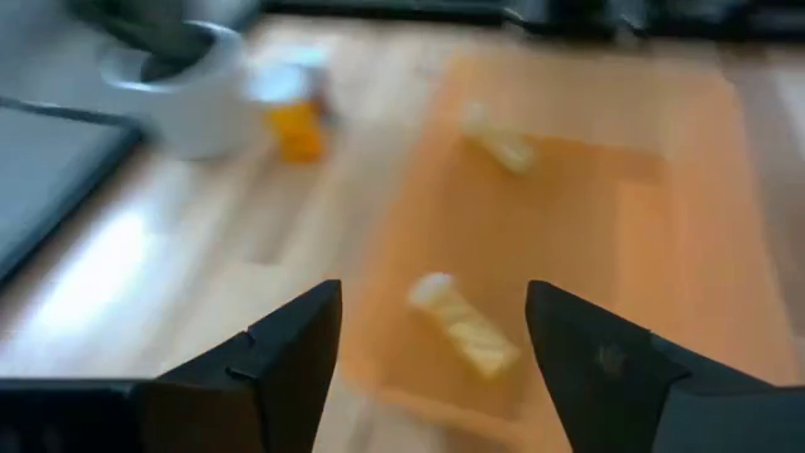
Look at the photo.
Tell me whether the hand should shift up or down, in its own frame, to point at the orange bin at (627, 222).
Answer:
Move the gripper down.
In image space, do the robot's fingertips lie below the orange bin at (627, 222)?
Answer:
Yes.
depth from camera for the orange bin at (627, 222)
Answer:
I'd estimate 29.5 cm.
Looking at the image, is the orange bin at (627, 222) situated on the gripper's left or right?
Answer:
For the orange bin at (627, 222), it's right.
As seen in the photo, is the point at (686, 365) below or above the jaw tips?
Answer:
The point at (686, 365) appears below the jaw tips in the photo.
